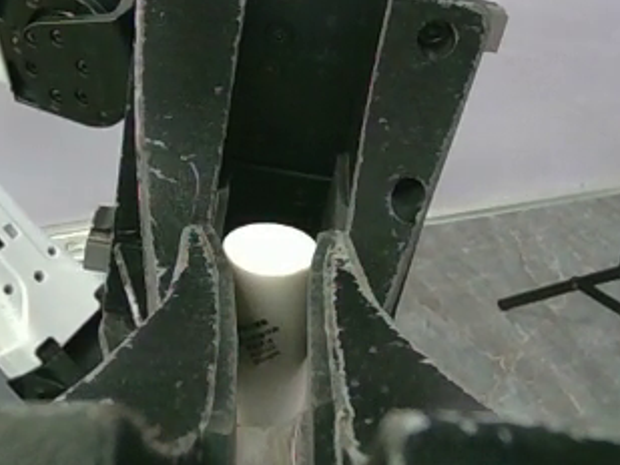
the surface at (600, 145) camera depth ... 32.7 inches.
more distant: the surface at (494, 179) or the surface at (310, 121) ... The surface at (494, 179).
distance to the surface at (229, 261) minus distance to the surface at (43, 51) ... -6.9 inches.
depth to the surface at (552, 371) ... 24.3 inches.
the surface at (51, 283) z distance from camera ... 19.2 inches.
